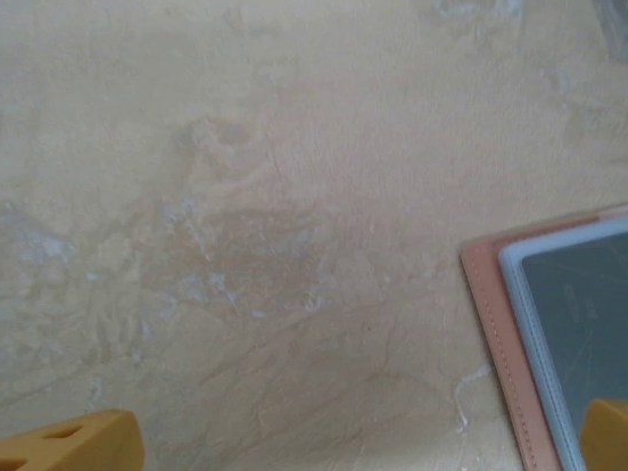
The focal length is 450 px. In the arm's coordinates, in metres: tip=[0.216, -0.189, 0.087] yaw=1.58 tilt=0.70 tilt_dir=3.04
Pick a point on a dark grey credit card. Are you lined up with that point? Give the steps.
Dark grey credit card: at (608, 321)
Where the gripper would land if lowered vertically: (338, 402)
Offset right in the image ≈ 0.099 m
Offset up in the image ≈ 0.030 m
Image right, in the arm's axes = (cos(yaw), sin(yaw)) = (cos(1.58), sin(1.58)) = (-0.009, 1.000)
Image up, in the arm's axes = (-sin(yaw), cos(yaw)) = (-1.000, -0.009)
Move = offset right * image right + offset up * image up = 0.099 * (-0.009, 1.000) + 0.030 * (-1.000, -0.009) = (-0.031, 0.099) m
Goal = tip + move = (0.216, -0.189) + (-0.031, 0.099) = (0.185, -0.090) m
Distance to move = sqrt((-0.031)^2 + 0.099^2) = 0.104 m
Lined up (within 0.02 m)? 0.104 >= 0.02, so no
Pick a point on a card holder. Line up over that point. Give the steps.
Card holder: at (494, 333)
Where the gripper would land if lowered vertically: (338, 402)
Offset right in the image ≈ 0.060 m
Offset up in the image ≈ 0.025 m
Image right, in the arm's axes = (cos(yaw), sin(yaw)) = (cos(1.58), sin(1.58)) = (-0.009, 1.000)
Image up, in the arm's axes = (-sin(yaw), cos(yaw)) = (-1.000, -0.009)
Move = offset right * image right + offset up * image up = 0.060 * (-0.009, 1.000) + 0.025 * (-1.000, -0.009) = (-0.026, 0.060) m
Goal = tip + move = (0.216, -0.189) + (-0.026, 0.060) = (0.190, -0.129) m
Distance to move = sqrt((-0.026)^2 + 0.060^2) = 0.065 m
Lined up already (within 0.02 m)? 0.065 >= 0.02, so no
